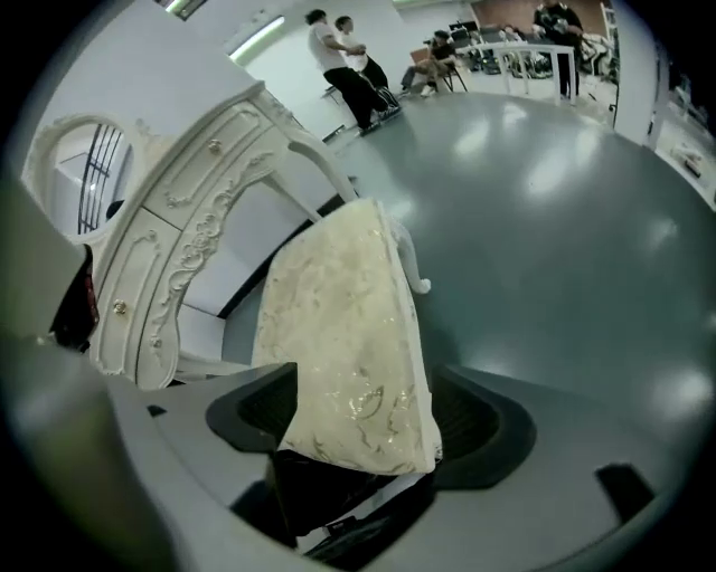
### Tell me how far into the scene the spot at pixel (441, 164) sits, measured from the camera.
Around 30.2 in

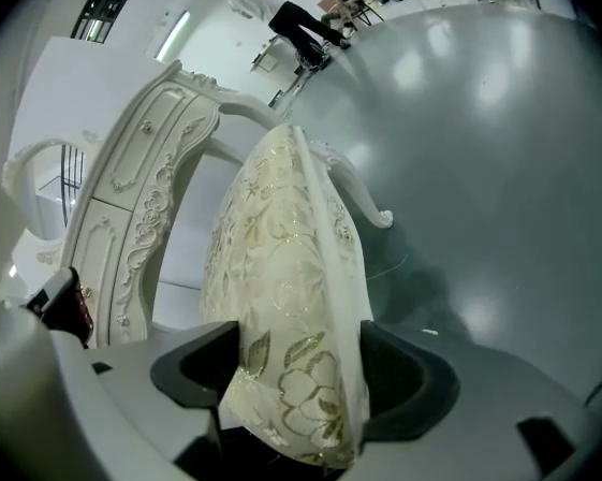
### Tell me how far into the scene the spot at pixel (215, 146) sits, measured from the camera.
Around 27.2 in

